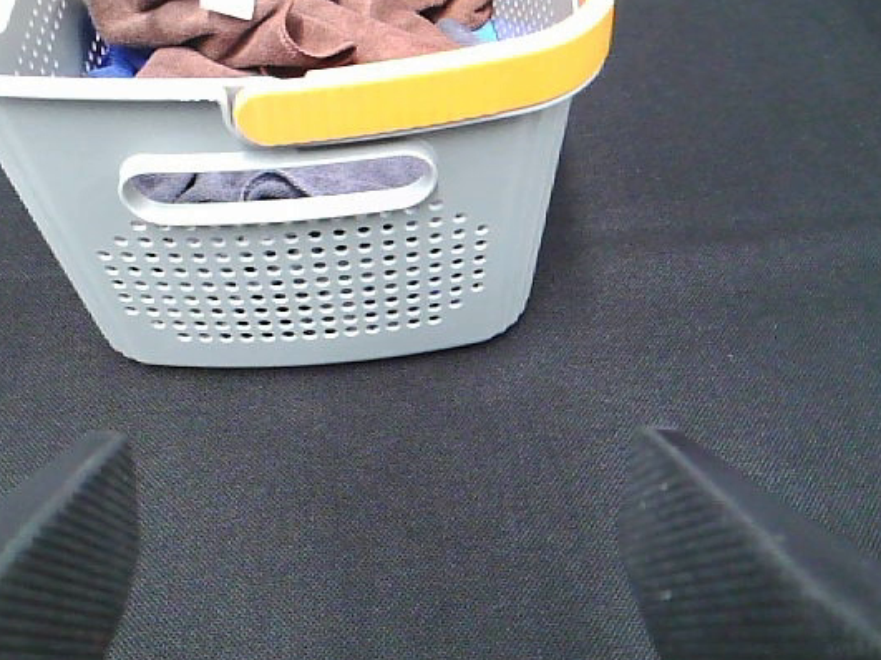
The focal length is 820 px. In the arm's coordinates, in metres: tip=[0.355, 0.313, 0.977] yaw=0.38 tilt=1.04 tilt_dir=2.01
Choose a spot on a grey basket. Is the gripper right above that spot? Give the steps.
Grey basket: at (332, 286)
Going straight down, the gripper lands: below the picture
Offset right in the picture ≈ -0.032 m
Offset up in the picture ≈ 0.174 m
Picture right, in the arm's axes = (cos(yaw), sin(yaw)) = (cos(0.38), sin(0.38)) = (0.929, 0.371)
Picture up, in the arm's axes = (-sin(yaw), cos(yaw)) = (-0.371, 0.929)
Move = offset right × picture right + offset up × picture up = -0.032 × (0.929, 0.371) + 0.174 × (-0.371, 0.929) = (-0.094, 0.150) m
New position = tip + move = (0.355, 0.313) + (-0.094, 0.150) = (0.261, 0.463) m
Length of the move = √((-0.094)² + 0.150²) = 0.177 m
Lined up (within 0.02 m)? 0.177 ≥ 0.02, so no
